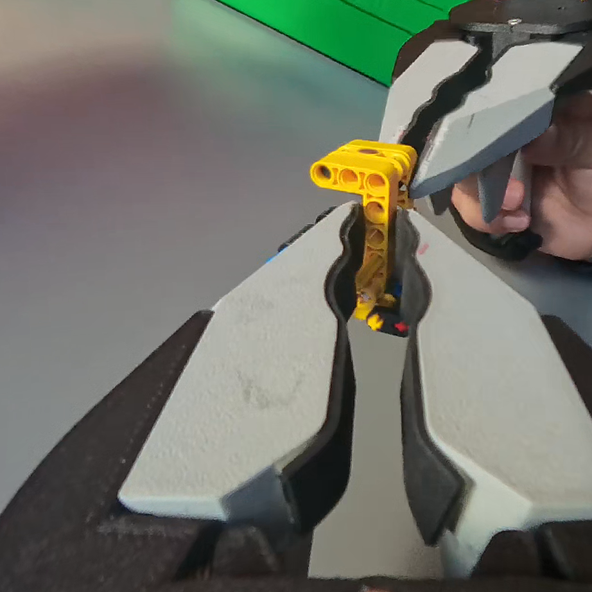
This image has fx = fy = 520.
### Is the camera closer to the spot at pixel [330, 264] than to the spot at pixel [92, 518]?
No

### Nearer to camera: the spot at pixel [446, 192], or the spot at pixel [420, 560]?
The spot at pixel [420, 560]

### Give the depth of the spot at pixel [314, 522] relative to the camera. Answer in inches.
3.1 inches

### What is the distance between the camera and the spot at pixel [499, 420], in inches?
2.8 inches

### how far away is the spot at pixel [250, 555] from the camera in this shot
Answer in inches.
2.4 inches

